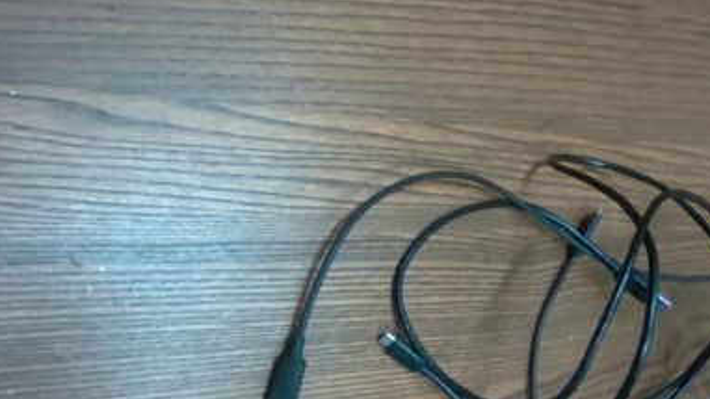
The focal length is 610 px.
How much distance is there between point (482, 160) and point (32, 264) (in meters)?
0.255

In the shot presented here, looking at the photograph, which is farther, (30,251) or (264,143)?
(264,143)

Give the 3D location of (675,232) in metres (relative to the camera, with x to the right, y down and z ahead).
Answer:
(0.251, 0.026, 0.450)

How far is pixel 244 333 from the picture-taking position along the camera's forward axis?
30.5cm

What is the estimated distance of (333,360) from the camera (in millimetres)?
320

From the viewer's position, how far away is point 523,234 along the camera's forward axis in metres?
0.389

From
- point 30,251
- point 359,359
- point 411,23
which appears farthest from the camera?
point 411,23

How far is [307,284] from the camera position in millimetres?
323

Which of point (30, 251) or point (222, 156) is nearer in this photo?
point (30, 251)

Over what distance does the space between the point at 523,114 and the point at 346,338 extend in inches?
7.80

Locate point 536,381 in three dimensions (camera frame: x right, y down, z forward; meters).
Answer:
(0.115, 0.116, 0.370)

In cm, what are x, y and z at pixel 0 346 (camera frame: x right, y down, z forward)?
(-14.8, 6.2, 26.4)

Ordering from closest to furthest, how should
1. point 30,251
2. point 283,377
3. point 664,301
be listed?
point 30,251 → point 283,377 → point 664,301

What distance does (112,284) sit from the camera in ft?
0.939

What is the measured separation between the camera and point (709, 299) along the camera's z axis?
0.451 m

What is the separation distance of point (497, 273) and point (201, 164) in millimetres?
188

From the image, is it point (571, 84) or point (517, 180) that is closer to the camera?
point (517, 180)

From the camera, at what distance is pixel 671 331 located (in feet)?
1.403

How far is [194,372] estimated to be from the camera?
0.958 feet

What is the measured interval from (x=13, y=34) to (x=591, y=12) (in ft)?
1.256

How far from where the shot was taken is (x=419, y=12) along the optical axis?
39.0 cm

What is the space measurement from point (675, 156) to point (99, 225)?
41.8 cm

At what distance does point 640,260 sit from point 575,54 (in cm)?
16.1
